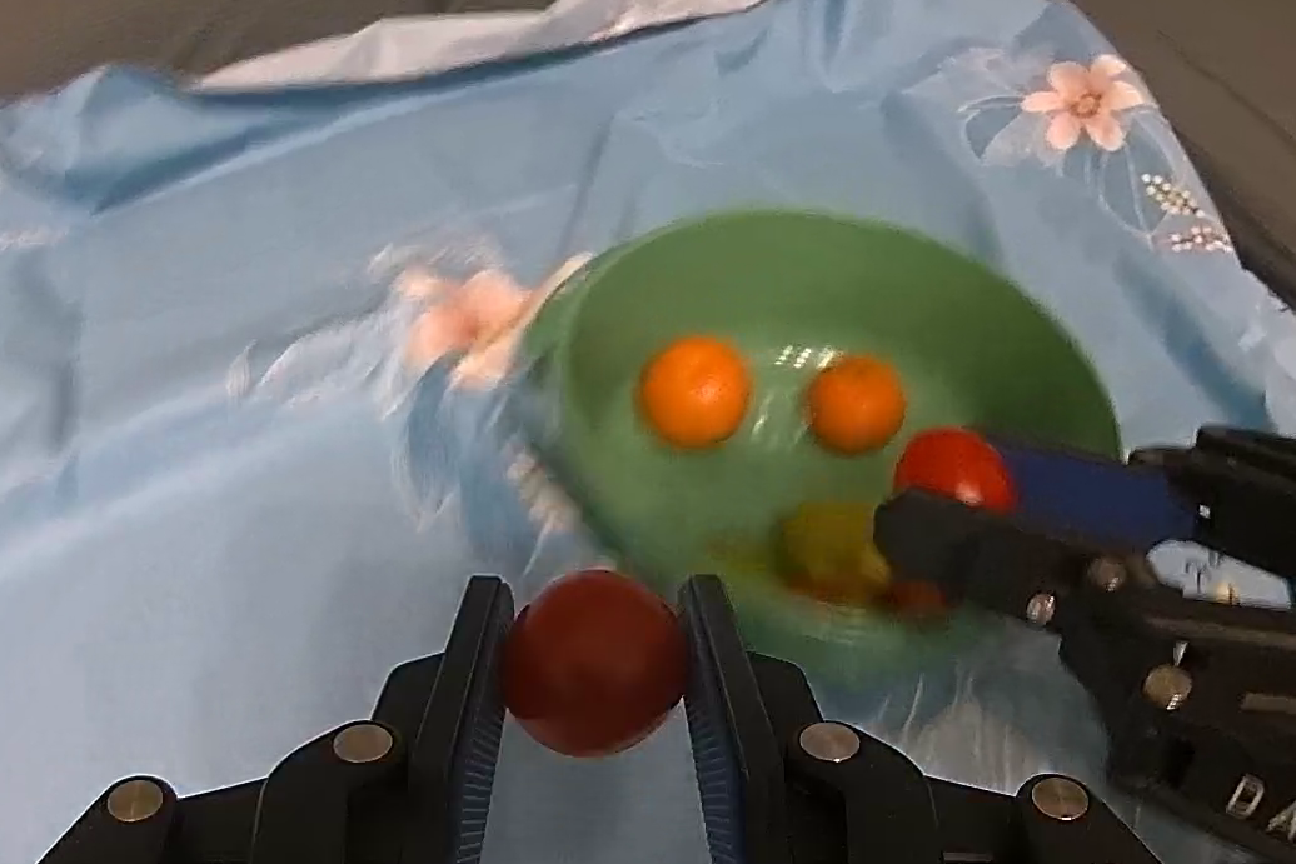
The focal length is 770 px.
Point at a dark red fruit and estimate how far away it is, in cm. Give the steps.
Location: (597, 659)
Edge pixels: (519, 613), (666, 717)
Size in the image = sqrt((666 - 519)^2 + (717 - 613)^2) = 180 px
Physical size: about 2.6 cm
Depth = focal length * physical size / size in the image = 770 * 2.6 / 180 = 11.1 cm
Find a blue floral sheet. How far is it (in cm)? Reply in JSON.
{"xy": [106, 356], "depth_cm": 33.8}
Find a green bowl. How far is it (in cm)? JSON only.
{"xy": [857, 256], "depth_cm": 32.7}
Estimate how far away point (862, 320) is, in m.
0.34
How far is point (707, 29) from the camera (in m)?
0.58
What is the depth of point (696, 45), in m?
0.55
